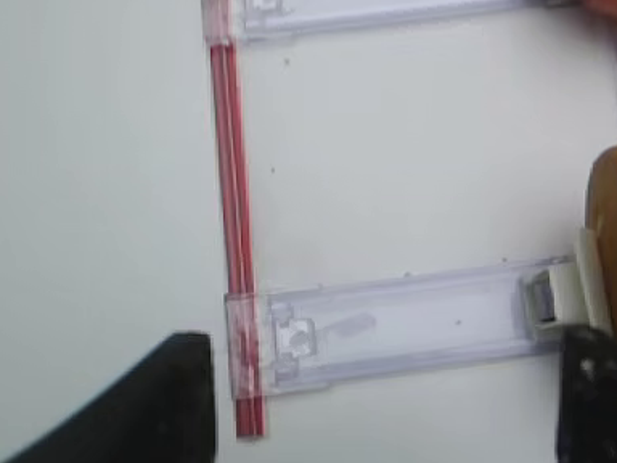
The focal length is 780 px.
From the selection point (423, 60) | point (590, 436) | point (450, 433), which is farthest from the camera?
point (423, 60)

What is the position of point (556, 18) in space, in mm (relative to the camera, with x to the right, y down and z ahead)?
(103, -89, 318)

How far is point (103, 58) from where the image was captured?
33.3 centimetres

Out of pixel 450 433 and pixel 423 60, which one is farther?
pixel 423 60

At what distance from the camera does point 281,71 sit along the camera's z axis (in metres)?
0.325

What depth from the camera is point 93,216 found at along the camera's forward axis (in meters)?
0.321

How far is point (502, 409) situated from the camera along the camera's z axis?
29.3 centimetres

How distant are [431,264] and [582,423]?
200 mm

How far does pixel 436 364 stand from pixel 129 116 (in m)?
0.158

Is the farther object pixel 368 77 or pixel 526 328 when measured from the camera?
pixel 368 77

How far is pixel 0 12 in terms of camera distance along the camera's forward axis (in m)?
0.340

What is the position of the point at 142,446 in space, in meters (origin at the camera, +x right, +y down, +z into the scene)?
(-0.018, 0.024, 0.092)

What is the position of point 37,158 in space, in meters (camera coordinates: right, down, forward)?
(-0.108, -0.030, 0.328)

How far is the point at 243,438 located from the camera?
0.301 meters

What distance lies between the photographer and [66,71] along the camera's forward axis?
333 mm

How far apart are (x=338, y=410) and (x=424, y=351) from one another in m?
0.040

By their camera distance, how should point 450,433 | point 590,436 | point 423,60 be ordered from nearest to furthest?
1. point 590,436
2. point 450,433
3. point 423,60

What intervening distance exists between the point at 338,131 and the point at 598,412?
0.753 ft

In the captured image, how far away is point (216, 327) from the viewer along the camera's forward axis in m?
0.309

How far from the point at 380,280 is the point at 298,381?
0.162ft

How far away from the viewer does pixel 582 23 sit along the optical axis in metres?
0.317

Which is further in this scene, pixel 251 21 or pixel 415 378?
pixel 251 21

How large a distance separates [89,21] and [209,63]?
0.054m
